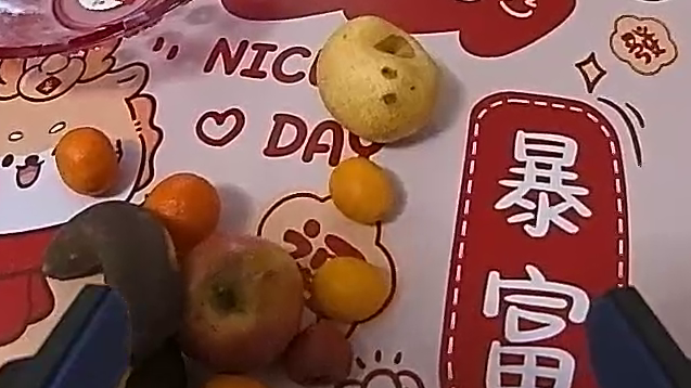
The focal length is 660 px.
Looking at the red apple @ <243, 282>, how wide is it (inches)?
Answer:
2.0 in
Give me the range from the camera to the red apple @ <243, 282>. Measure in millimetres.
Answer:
279 mm
